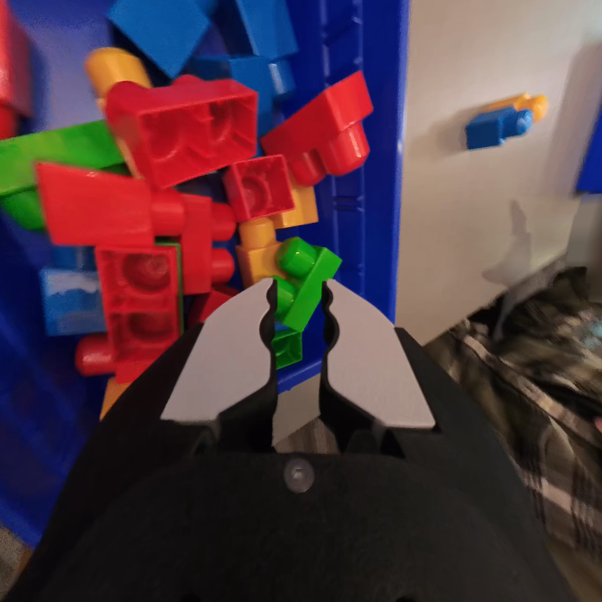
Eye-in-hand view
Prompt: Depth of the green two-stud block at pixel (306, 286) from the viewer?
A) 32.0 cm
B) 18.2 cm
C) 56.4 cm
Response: B

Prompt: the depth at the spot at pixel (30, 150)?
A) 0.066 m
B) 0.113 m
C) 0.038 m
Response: B

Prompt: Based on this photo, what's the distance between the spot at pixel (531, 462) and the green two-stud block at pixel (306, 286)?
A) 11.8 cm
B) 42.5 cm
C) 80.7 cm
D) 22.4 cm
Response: B

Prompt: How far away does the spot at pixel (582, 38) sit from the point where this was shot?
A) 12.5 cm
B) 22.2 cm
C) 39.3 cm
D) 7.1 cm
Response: C

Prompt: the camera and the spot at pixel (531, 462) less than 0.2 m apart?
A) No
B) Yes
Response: A

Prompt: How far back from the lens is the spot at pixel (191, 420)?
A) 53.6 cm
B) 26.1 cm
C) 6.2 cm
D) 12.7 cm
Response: C

